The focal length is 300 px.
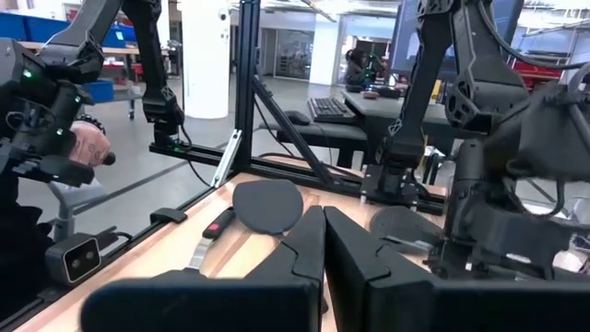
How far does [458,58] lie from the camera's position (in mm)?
375

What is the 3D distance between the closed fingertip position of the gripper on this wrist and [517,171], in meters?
0.228

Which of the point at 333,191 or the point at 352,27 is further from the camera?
the point at 352,27

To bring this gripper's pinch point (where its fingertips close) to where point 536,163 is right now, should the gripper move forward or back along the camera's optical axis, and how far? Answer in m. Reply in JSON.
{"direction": "forward", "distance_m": 0.119}

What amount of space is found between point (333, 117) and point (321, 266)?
1.034 m

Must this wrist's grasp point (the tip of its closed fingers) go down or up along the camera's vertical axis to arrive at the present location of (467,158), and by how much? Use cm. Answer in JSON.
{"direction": "up", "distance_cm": 2.8}

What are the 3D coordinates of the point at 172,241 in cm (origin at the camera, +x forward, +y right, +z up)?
(46.5, -19.2, -11.5)

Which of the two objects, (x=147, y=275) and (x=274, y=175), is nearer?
(x=147, y=275)

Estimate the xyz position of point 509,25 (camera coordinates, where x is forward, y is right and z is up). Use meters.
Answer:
(0.703, 0.504, 0.336)

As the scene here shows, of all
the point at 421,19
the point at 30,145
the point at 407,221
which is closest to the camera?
the point at 30,145

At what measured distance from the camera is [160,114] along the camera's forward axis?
0.777 metres

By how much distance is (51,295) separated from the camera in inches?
13.56

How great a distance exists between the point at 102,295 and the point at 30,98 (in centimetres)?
45.9

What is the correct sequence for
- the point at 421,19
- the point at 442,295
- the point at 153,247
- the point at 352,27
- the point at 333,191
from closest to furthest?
the point at 442,295
the point at 153,247
the point at 421,19
the point at 333,191
the point at 352,27

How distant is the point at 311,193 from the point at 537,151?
1.604 feet

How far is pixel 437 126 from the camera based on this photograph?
3.188 feet

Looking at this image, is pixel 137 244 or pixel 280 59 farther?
pixel 280 59

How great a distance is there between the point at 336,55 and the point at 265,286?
5023 millimetres

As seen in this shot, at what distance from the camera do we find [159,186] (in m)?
2.505

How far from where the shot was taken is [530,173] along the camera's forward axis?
0.241 m

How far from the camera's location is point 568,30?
410.6 centimetres

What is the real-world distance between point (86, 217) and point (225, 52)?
8.581ft

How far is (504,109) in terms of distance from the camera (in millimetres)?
303

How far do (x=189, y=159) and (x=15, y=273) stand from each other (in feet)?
1.574

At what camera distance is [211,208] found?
572 millimetres

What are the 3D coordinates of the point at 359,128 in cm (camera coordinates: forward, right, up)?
(104.5, 22.3, 13.5)

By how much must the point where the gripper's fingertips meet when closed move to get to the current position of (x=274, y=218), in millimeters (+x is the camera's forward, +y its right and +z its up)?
(415, -48, -70)
